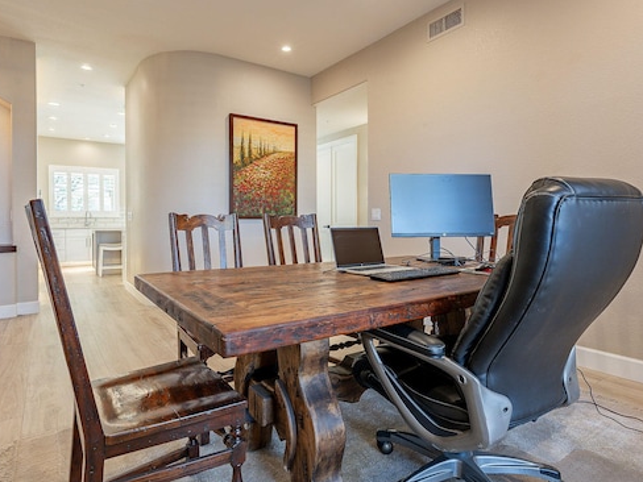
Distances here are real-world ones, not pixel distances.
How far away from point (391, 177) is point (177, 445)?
1707 millimetres

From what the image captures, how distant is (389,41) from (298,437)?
389 cm

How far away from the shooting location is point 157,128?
4.13 metres

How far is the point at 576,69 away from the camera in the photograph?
262cm

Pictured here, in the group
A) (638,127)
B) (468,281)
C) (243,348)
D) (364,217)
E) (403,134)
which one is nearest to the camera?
(243,348)

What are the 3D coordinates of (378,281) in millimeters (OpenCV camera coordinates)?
(237, 167, 1607)

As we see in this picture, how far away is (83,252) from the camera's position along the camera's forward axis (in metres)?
8.25

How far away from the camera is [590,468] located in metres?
1.62

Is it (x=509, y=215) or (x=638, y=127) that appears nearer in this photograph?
(x=638, y=127)

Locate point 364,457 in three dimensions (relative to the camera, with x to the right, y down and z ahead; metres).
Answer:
(0.17, 0.91, 1.62)

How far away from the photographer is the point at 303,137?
499 centimetres

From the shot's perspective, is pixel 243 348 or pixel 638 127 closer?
pixel 243 348

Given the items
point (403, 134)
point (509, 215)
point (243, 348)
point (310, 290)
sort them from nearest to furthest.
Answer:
point (243, 348) → point (310, 290) → point (509, 215) → point (403, 134)

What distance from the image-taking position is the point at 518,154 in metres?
2.95

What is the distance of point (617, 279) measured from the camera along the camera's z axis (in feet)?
3.63

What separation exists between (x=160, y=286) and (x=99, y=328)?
8.28 feet

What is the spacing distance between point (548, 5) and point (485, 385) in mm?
2911

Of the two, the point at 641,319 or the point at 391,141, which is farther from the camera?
the point at 391,141

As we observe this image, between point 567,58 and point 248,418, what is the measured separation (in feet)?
9.95

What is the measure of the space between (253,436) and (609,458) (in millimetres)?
1502

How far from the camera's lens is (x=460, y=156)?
333 cm

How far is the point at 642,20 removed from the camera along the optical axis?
2337 mm

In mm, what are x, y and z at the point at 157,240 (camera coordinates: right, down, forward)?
(-1900, -13, 4165)
